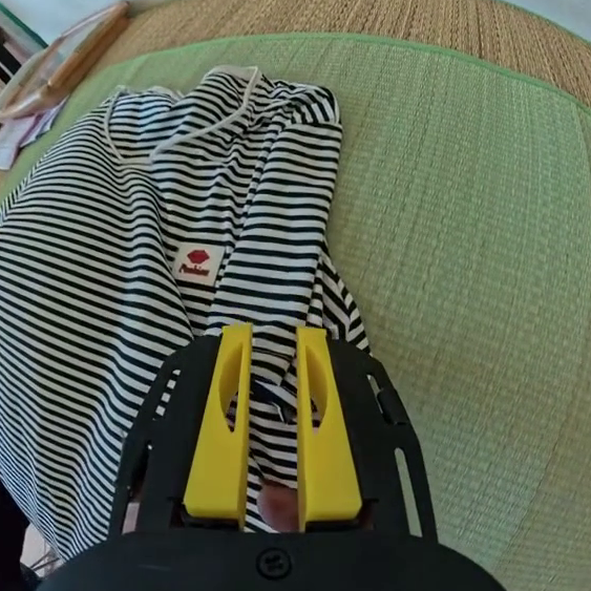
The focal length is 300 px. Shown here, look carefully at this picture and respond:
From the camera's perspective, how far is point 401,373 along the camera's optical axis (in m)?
0.155

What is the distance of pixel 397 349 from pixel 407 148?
0.144 meters

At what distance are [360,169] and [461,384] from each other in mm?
154

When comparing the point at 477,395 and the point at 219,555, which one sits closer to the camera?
the point at 219,555

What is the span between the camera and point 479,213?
171mm

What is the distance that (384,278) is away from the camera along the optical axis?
0.172m

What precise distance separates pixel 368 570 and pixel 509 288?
6.83 inches

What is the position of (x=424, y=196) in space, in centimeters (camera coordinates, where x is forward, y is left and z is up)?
(18.3, -8.5, 6.7)

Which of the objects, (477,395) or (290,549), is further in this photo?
(477,395)

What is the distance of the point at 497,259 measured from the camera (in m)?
0.160

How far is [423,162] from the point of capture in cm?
19.0

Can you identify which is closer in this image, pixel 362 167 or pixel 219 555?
pixel 219 555

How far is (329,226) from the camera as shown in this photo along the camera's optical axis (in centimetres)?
19.2

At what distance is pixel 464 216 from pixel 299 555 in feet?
0.648

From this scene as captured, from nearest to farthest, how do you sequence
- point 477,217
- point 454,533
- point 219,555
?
point 219,555 → point 454,533 → point 477,217

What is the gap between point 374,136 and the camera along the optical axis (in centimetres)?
20.6

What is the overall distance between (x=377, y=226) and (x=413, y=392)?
0.103 metres

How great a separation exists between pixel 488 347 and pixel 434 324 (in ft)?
0.115

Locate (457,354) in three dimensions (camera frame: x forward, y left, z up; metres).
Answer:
(0.150, -0.091, -0.030)

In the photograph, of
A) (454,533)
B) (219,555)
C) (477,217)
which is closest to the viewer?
(219,555)

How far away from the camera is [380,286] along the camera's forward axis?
0.172m

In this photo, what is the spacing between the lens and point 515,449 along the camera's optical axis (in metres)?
0.121

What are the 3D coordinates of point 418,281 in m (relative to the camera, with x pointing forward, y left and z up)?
(0.167, -0.072, 0.009)
